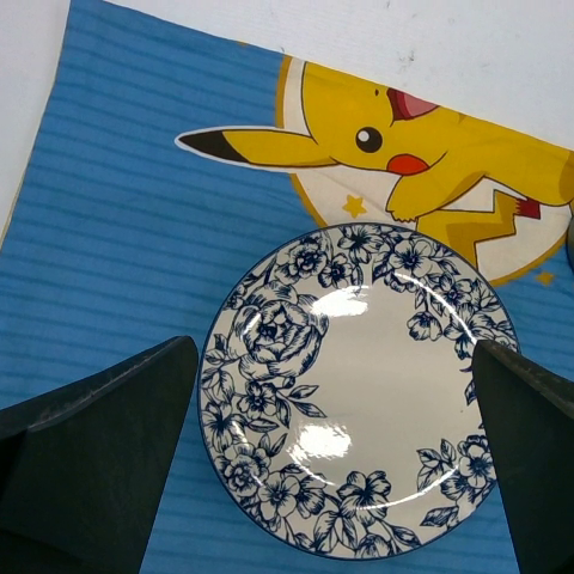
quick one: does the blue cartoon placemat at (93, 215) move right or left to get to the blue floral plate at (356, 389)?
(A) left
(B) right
(B) right

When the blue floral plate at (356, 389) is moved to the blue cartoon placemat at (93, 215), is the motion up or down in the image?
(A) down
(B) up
(B) up

